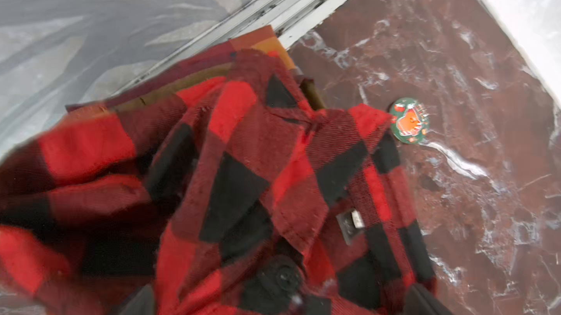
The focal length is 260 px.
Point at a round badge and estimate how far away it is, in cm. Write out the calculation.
Pixel: (409, 122)
Endpoints: (409, 97), (409, 143)
Apparent size = 143 - 97 = 46 px
Physical size ≈ 4.8 cm
Depth = focal length · physical size / apparent size = 260 · 4.8 / 46 = 27.1 cm
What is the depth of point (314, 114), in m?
0.14
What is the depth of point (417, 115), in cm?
29.2
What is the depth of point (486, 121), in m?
0.33
